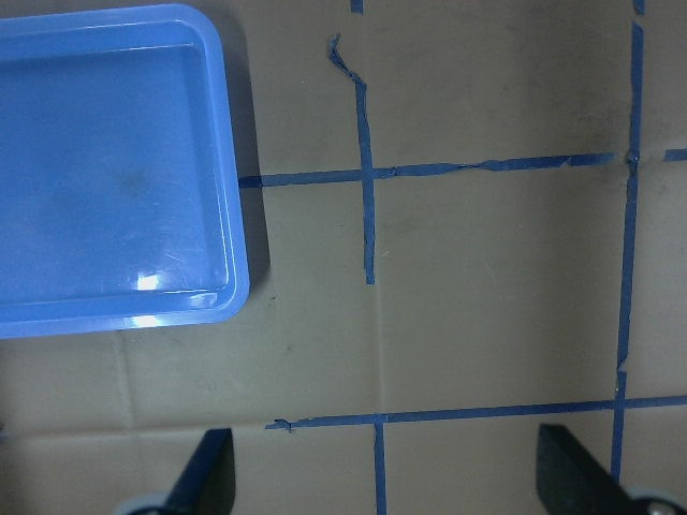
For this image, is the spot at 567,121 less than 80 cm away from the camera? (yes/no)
yes
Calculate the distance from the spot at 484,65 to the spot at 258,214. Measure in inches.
9.4
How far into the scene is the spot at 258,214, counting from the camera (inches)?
17.9
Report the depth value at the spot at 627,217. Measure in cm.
45.6
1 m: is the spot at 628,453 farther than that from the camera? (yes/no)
no
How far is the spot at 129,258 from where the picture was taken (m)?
0.461
